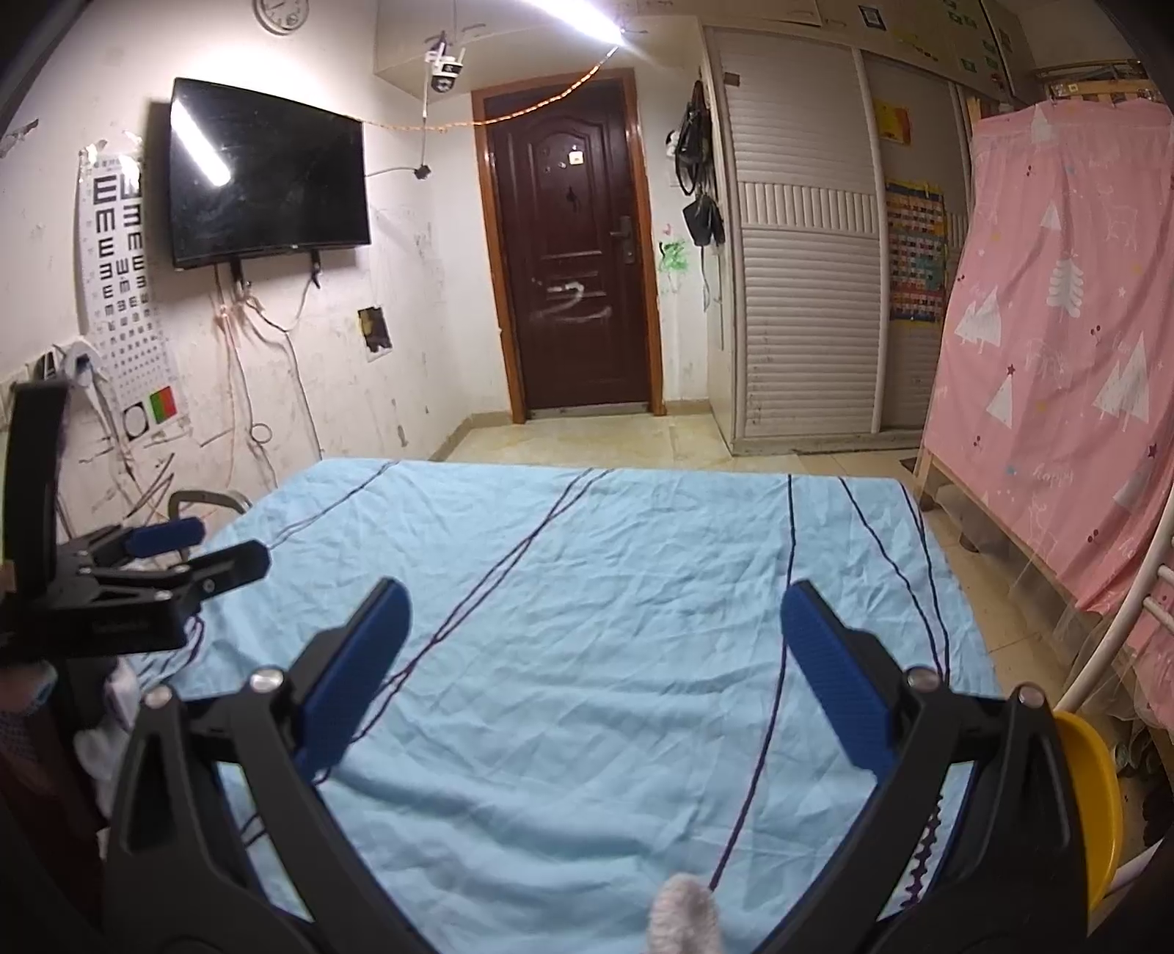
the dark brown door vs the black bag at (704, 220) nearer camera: The black bag.
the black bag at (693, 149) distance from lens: 60.0 in.
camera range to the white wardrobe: 70.9 in.
